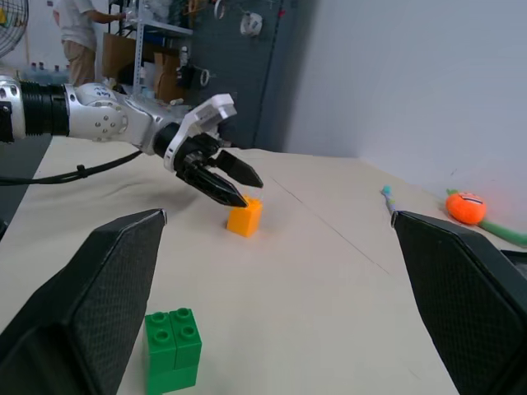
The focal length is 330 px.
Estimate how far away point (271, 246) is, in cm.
39.1
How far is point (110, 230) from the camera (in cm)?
7.4
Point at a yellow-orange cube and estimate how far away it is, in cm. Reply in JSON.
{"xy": [244, 220], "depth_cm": 39.2}
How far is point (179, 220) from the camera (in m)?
0.401
